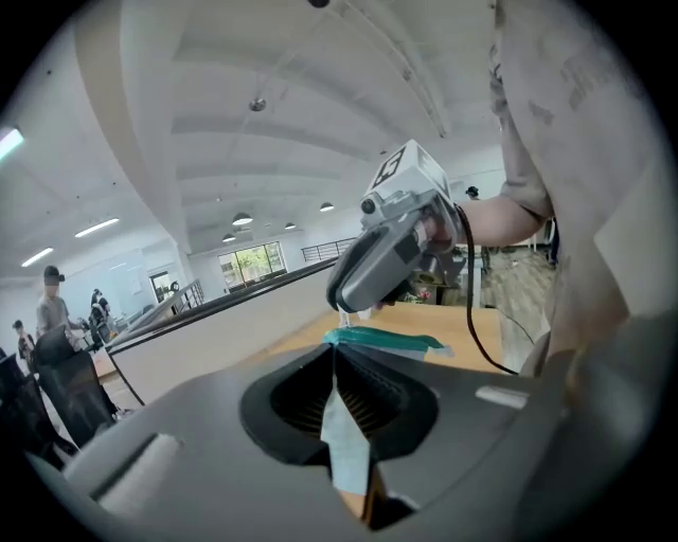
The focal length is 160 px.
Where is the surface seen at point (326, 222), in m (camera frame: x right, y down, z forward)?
(-0.342, -1.958, 6.770)

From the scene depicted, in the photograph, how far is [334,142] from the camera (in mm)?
3599

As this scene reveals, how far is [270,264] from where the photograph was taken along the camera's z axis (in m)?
6.025

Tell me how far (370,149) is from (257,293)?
17.769 ft

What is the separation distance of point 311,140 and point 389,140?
2323mm

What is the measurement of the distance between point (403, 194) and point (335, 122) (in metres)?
4.206

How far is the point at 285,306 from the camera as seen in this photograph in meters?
0.742

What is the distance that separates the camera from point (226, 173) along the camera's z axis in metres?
3.369

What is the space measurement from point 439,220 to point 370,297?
0.104m

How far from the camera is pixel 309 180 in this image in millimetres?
5384

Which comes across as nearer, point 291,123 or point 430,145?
point 291,123

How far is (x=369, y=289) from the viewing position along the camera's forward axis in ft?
0.376

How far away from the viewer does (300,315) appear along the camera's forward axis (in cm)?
79.4

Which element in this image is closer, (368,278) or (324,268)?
(368,278)

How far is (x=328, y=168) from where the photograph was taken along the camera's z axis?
4994 mm

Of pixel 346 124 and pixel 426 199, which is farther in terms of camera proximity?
pixel 346 124

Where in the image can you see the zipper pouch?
[348,440]

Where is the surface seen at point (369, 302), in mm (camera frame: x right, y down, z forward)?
(26, 26, 117)
